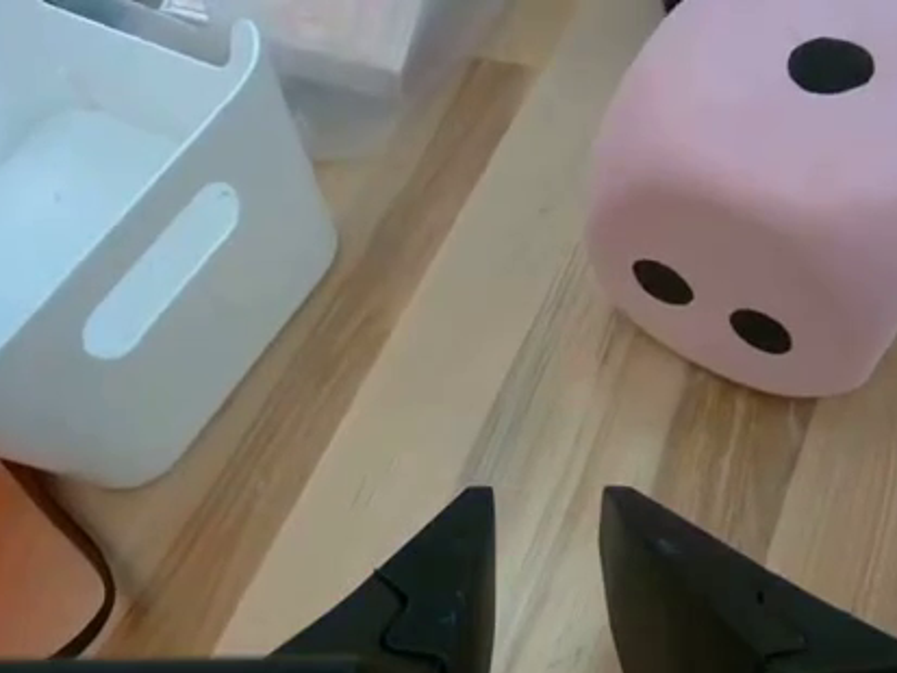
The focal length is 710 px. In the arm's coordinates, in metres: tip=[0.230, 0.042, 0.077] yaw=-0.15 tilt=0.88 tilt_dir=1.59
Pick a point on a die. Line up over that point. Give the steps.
Die: pixel (813, 196)
Going straight down, the gripper lands at: (596, 630)
Offset right in the image ~ 0.053 m
Offset up in the image ~ 0.065 m
Image right, in the arm's axes = (cos(yaw), sin(yaw)) = (cos(-0.15), sin(-0.15)) = (0.989, -0.149)
Image up, in the arm's axes = (-sin(yaw), cos(yaw)) = (0.149, 0.989)
Move = offset right * image right + offset up * image up = 0.053 * (0.989, -0.149) + 0.065 * (0.149, 0.989) = (0.062, 0.056) m
Target = tip + move = (0.230, 0.042) + (0.062, 0.056) = (0.292, 0.098) m
Distance to move = sqrt(0.062**2 + 0.056**2) = 0.084 m
Lined up already (within 0.02 m)? 0.084 >= 0.02, so no
